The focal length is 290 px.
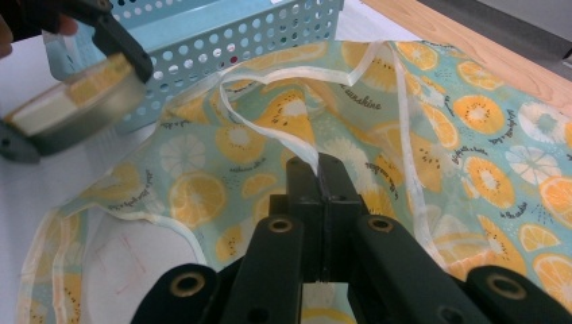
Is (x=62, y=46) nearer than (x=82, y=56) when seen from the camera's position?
Yes

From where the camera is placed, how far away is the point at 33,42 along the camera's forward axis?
39.8 cm

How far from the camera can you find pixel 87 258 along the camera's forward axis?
0.230 m

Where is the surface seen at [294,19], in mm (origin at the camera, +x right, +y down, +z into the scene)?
(10, -147, 302)

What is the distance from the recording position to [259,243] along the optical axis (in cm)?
6.6

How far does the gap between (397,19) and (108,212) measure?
1.433 feet

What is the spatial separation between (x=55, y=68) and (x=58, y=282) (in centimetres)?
16.7

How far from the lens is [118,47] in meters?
0.170

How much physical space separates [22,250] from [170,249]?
0.403ft

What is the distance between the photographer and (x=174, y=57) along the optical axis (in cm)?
26.5

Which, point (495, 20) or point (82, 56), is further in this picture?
point (495, 20)

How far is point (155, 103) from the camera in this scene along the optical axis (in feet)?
0.959

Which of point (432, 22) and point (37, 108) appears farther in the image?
point (432, 22)

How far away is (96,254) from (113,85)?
15.2cm

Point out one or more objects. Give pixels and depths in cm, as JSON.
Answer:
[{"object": "tin", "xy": [74, 101], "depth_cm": 13.8}]

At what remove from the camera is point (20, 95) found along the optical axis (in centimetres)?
34.3

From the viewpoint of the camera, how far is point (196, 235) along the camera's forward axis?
0.226 m

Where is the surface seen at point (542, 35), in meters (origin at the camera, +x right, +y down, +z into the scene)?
(1.092, -0.534, 1.238)
